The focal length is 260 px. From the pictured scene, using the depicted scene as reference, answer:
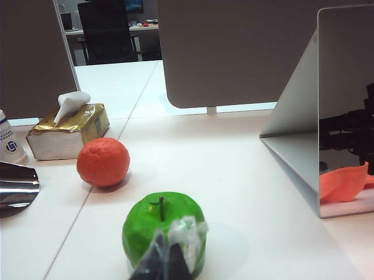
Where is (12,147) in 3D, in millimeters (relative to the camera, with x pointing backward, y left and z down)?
(-466, 314, 12)

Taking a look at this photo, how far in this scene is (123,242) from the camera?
0.792 ft

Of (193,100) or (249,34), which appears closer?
(249,34)

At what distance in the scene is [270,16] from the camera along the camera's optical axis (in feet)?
1.723

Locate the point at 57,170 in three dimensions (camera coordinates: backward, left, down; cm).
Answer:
(-45.8, 23.0, 5.2)

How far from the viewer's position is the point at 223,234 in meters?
0.305

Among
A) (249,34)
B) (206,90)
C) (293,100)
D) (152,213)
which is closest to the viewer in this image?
(152,213)

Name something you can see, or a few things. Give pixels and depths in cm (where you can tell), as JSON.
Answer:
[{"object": "gold tissue box", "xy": [67, 134], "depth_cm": 46.3}, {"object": "mirror", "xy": [345, 105]}, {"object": "white bottle", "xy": [8, 146], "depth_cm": 45.9}, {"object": "glossy green apple", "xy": [158, 224], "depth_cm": 23.6}]

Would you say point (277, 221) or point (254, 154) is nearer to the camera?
point (277, 221)

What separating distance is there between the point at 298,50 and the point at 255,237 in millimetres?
422

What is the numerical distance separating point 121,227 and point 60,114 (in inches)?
10.31

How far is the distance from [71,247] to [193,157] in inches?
9.00

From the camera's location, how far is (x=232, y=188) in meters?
0.378

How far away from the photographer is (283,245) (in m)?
0.285

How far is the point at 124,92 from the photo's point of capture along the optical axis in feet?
2.746

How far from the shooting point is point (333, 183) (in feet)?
0.981

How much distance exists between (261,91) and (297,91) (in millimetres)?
243

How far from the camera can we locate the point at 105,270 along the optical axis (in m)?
0.276
